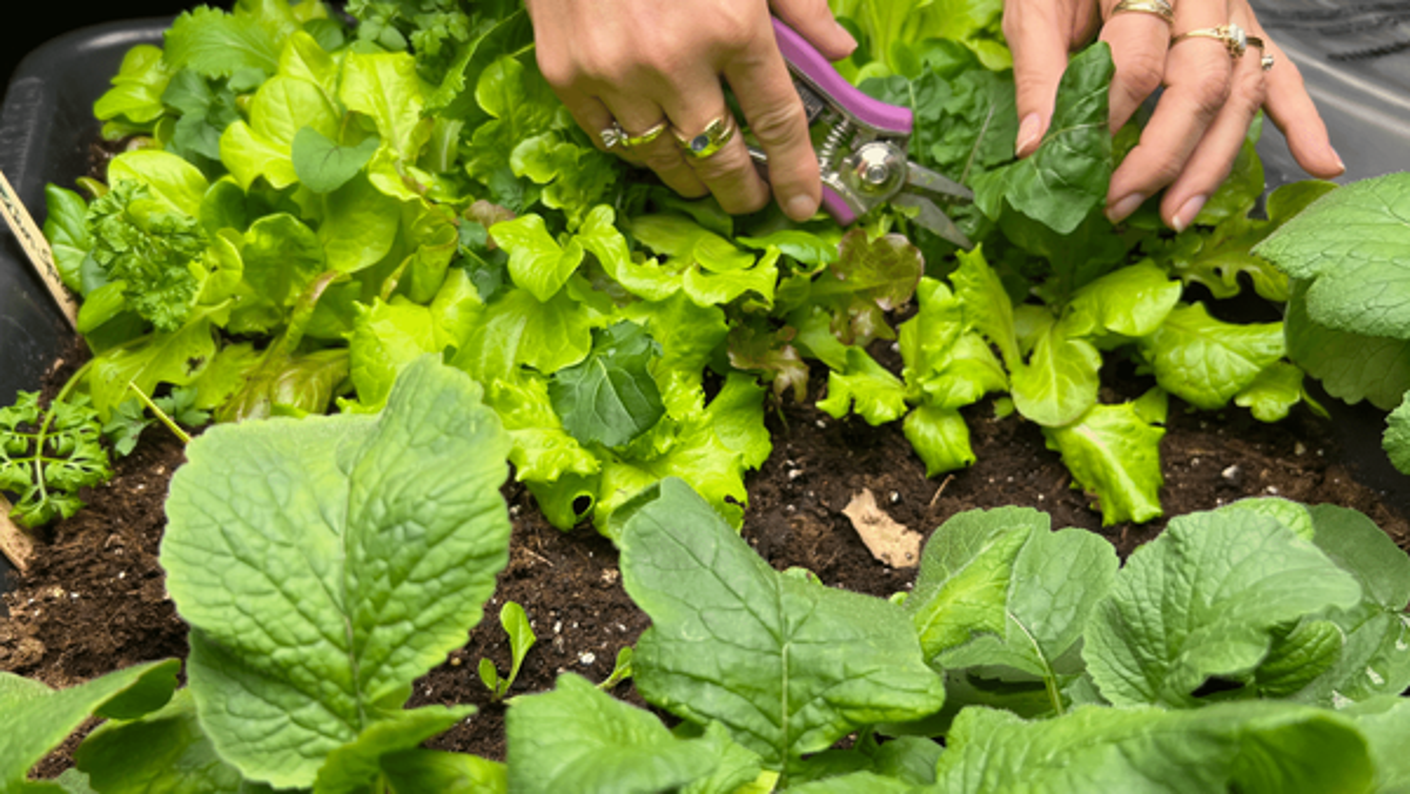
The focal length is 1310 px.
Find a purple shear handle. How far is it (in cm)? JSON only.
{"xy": [840, 85], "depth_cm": 48.1}
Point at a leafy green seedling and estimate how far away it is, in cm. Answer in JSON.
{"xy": [515, 649], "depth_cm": 42.8}
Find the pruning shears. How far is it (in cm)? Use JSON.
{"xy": [863, 146], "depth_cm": 49.2}
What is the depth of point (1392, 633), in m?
0.368
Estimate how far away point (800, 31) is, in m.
0.473
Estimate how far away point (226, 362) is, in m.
0.498
